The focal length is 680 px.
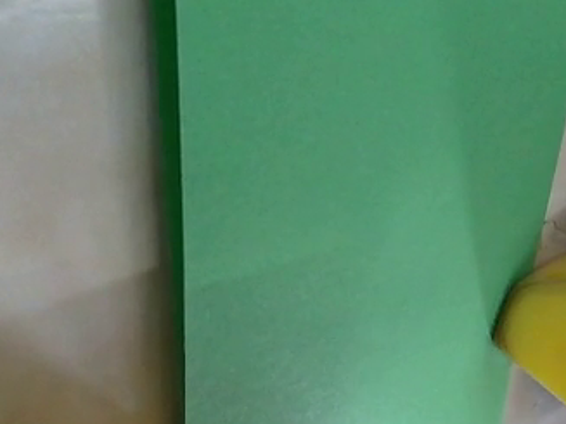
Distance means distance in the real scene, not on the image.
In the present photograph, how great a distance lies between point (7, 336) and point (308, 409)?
0.181 feet

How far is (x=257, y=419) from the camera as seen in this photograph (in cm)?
10.1

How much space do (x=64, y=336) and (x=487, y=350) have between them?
0.104 meters

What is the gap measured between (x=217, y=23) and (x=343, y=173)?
0.102 feet

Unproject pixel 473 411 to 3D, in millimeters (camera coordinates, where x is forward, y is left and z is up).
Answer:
(155, -44, -46)

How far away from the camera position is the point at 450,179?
0.116 metres

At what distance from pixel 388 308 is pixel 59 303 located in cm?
6.1

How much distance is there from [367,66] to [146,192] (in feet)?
0.118

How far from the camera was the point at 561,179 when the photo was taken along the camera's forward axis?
0.493ft

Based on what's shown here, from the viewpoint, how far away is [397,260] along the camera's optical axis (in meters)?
0.113

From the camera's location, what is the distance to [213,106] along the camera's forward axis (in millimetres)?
77

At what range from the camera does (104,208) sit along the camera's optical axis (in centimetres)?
7.2

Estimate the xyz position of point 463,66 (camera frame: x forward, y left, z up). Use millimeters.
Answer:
(107, -28, 23)

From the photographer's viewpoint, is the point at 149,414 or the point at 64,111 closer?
the point at 64,111

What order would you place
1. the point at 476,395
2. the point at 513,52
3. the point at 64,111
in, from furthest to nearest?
1. the point at 476,395
2. the point at 513,52
3. the point at 64,111

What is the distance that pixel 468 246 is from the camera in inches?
5.04

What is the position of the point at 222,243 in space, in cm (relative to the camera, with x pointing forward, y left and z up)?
(8.4, 0.7, -0.4)

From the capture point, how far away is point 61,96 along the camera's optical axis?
0.212 ft

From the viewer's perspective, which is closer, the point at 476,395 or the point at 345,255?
the point at 345,255

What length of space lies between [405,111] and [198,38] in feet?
0.130

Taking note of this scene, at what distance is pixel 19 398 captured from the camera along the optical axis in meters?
0.072

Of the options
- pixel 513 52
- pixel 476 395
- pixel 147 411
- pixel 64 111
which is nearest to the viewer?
pixel 64 111
